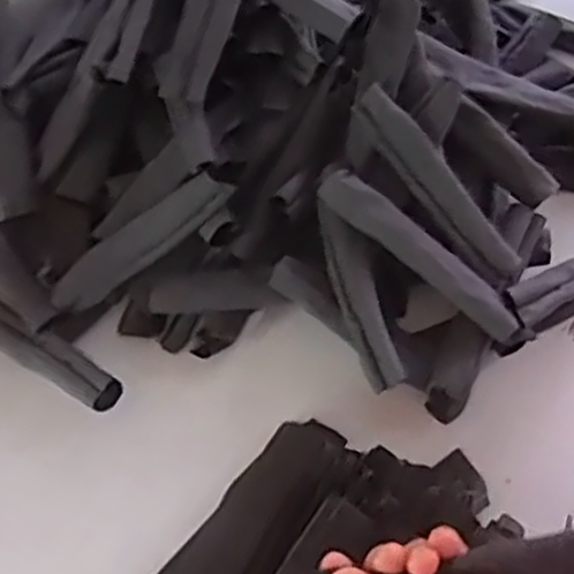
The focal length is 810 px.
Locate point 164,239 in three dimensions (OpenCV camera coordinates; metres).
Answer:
(-0.096, -0.041, 0.686)

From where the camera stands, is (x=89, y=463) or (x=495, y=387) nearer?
(x=495, y=387)

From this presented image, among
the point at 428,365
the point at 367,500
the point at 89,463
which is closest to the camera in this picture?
the point at 367,500

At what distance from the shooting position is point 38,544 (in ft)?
2.363

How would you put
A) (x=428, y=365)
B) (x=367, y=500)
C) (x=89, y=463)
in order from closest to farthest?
1. (x=367, y=500)
2. (x=428, y=365)
3. (x=89, y=463)

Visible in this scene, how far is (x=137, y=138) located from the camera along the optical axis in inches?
28.79

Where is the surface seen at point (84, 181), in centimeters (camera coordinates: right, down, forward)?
(-16.8, -9.3, 73.0)

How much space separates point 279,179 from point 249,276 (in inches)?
3.33

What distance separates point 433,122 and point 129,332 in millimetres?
314

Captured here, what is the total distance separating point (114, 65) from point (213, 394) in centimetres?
28.1

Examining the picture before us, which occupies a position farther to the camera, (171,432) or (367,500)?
(171,432)

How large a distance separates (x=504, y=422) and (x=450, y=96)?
0.271 meters

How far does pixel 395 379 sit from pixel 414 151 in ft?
0.594

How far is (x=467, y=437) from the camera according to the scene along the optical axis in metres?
0.658

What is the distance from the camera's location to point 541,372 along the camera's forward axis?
26.28 inches

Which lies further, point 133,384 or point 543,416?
point 133,384

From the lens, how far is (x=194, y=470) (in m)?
0.709

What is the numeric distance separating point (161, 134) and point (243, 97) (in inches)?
3.71

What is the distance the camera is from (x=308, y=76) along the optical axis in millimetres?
656

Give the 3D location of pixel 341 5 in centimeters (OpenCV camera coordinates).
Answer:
(4.2, -22.3, 62.4)

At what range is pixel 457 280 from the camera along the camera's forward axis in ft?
2.085

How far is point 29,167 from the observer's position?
0.750 meters

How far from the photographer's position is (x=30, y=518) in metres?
0.730
